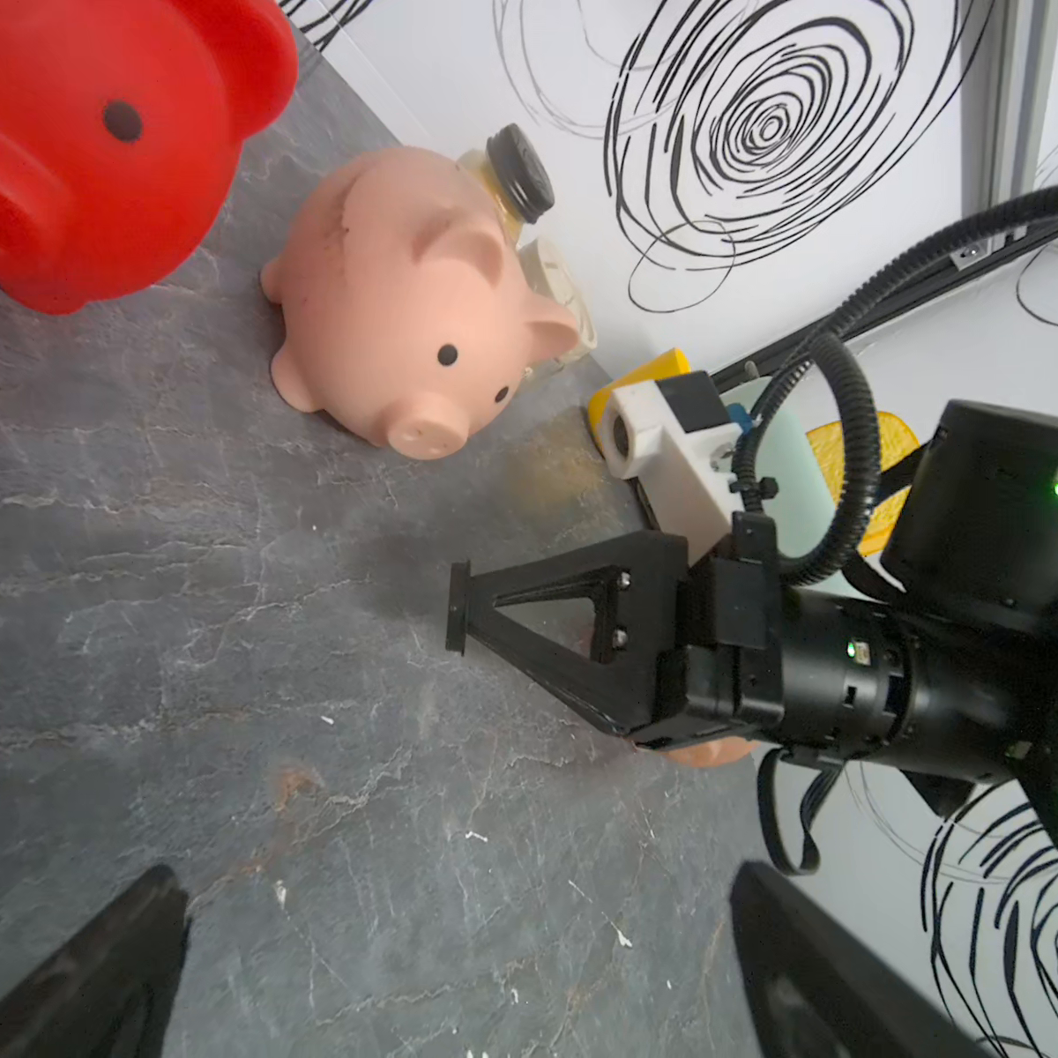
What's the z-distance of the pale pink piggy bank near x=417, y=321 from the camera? Around 0.210 m.
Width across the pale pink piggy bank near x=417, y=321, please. Probably around 0.109 m.
